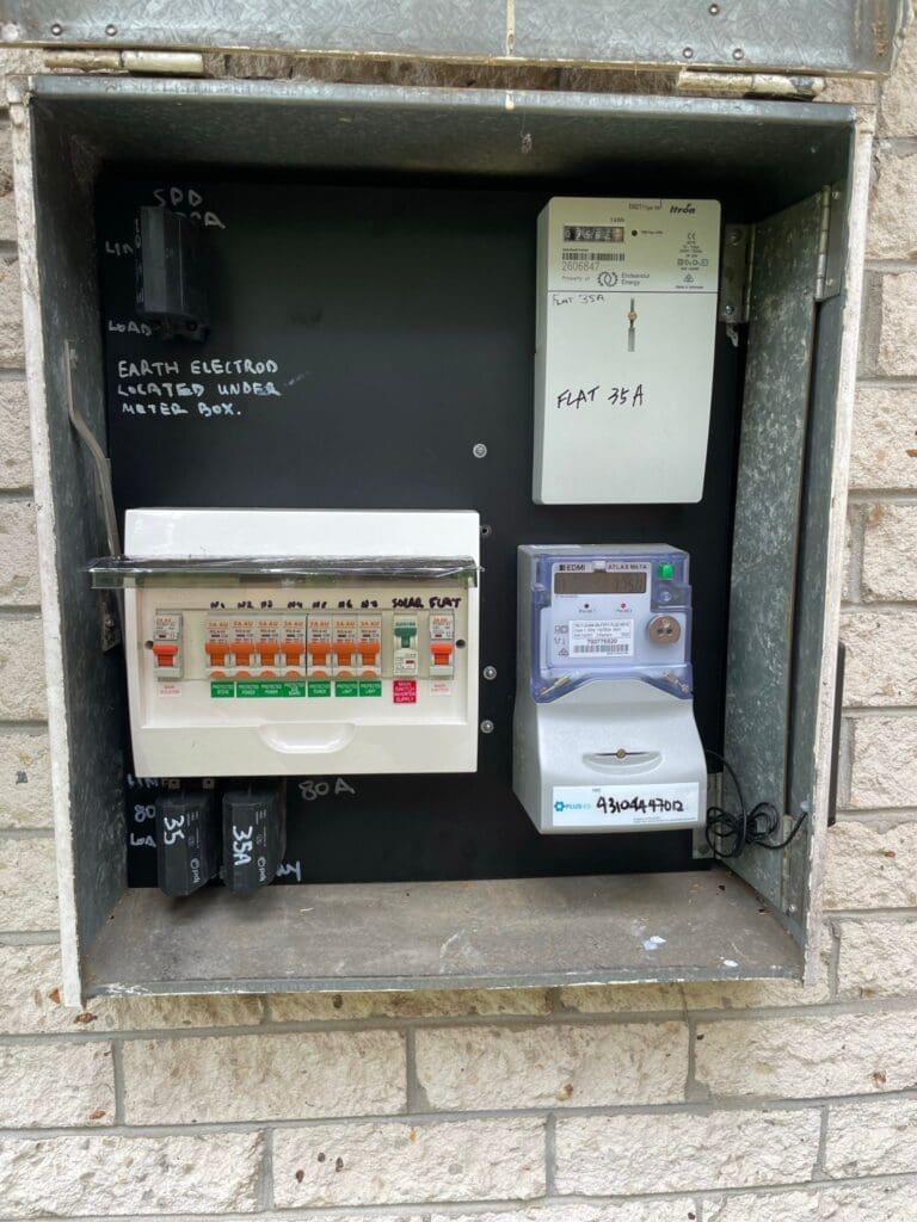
[request] The metal meter box enclosure located at column 429, row 461 — how wide is it in reality?
[A] 112 cm
[B] 61 cm
[reply] [B]
[request] The black backboard panel located at column 393, row 436 — how wide is it in reality?
[A] 95 cm
[B] 58 cm
[reply] [B]
